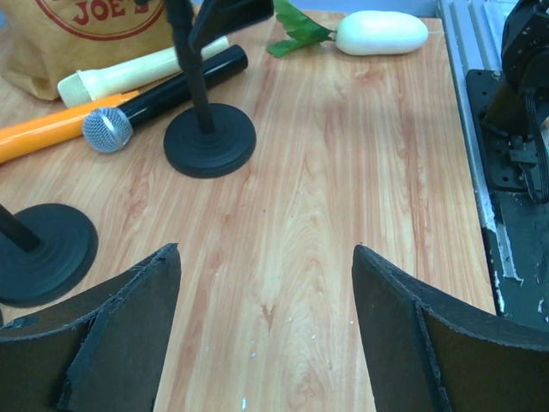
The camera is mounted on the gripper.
Query: Is the spot at <92, 201> nearer to the point the photo was taken from than the spot at <450, 56>? Reply YES or NO.
Result: YES
Query: please estimate depth for the spot at <524, 81>
Result: 36.3 cm
Query: Tell me which of the spot at <404, 258> and the spot at <394, 167> sits nearer to the lens.
Result: the spot at <404, 258>
Query: How far away does the spot at <111, 209> sit from the point where this was shot?
Result: 39.7 cm
Query: So how far away from us is the spot at <329, 165> in this picture?
Result: 42.8 cm
